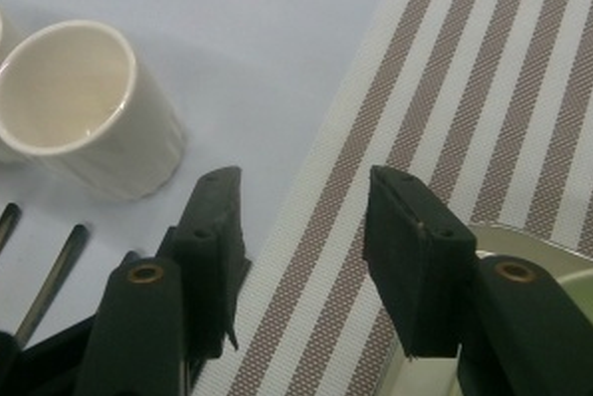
Query: For a robot that picked up the white cup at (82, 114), which way would it carry it to reach the striped placemat at (514, 96), left or right in the frame?
Result: right
Query: Is the white cup narrow enough to go between the gripper's fingers at their full opening of 1in? Write 1 for yes and 0 for no.
Result: 0
